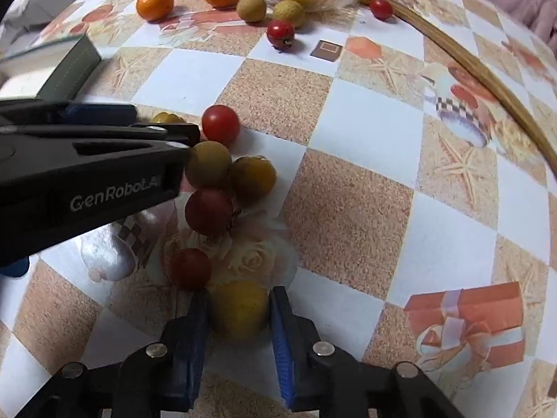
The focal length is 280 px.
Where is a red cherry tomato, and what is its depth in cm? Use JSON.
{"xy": [220, 122], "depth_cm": 14.5}
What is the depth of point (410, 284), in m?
0.12
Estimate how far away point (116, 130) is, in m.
0.09
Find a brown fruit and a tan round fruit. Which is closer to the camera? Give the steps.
Brown fruit: pixel (253, 176), depth ≈ 12.9 cm
Tan round fruit: pixel (250, 8), depth ≈ 18.0 cm
Depths: 12.9 < 18.0
Closer: brown fruit
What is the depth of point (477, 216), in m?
0.12
